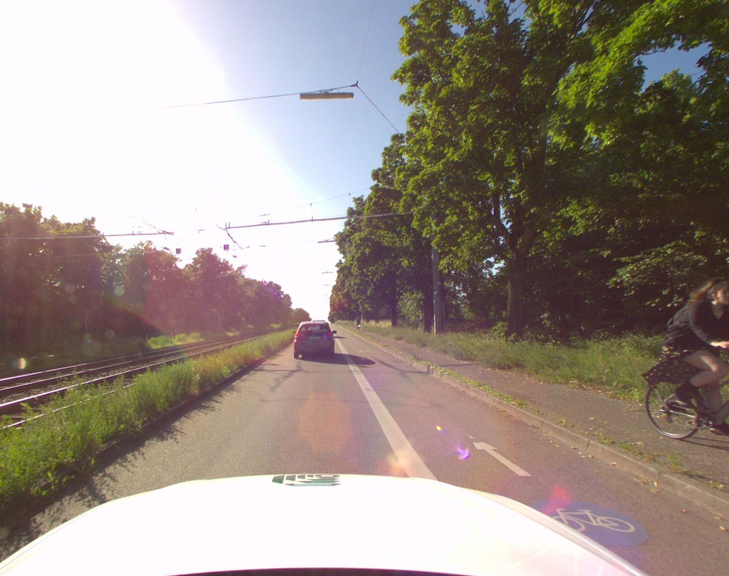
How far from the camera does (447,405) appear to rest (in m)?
7.55

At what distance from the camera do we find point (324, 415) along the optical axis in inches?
252

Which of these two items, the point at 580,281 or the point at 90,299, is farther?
the point at 90,299

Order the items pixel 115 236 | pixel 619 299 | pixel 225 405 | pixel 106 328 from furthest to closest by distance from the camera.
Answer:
pixel 106 328
pixel 115 236
pixel 619 299
pixel 225 405

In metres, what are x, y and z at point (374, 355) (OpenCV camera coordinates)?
(0.30, 2.91, 17.91)

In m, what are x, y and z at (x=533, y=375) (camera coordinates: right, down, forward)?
(3.65, 1.94, 9.71)

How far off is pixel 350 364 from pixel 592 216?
35.0 ft

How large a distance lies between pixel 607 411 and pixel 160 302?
179 feet

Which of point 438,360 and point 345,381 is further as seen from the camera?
point 438,360

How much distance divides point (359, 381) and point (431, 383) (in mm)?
1736

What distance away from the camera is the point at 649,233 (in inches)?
691

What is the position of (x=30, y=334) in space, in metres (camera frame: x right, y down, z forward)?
(-26.68, 3.60, 29.04)

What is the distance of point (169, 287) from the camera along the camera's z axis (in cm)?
5082

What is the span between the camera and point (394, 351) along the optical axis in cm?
1887

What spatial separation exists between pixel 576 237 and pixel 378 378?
43.2 ft

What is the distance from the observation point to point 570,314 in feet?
66.8

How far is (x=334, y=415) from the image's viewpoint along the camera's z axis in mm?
6523

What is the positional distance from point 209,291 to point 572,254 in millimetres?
56644

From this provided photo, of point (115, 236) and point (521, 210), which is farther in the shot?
point (115, 236)

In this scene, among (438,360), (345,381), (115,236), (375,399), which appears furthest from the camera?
(115,236)

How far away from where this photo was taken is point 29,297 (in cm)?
2927

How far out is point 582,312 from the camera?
19463 millimetres

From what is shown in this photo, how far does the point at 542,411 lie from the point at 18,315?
36994mm
